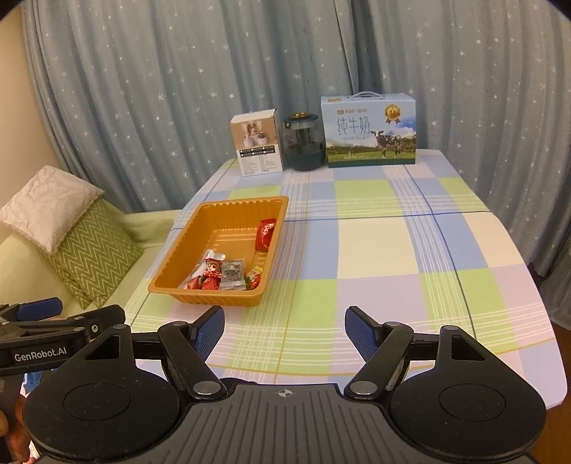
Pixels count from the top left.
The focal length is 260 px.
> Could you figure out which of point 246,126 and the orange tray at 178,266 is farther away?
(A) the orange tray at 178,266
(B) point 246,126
(B)
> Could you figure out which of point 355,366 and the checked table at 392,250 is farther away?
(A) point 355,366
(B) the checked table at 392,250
(B)
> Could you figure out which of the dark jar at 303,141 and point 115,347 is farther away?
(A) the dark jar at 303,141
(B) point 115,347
(A)
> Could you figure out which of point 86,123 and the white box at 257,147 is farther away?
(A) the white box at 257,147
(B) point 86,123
(B)
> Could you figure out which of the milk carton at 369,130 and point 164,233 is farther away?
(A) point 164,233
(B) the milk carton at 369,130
(A)
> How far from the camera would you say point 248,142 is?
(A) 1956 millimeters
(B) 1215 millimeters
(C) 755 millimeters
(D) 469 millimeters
(C)
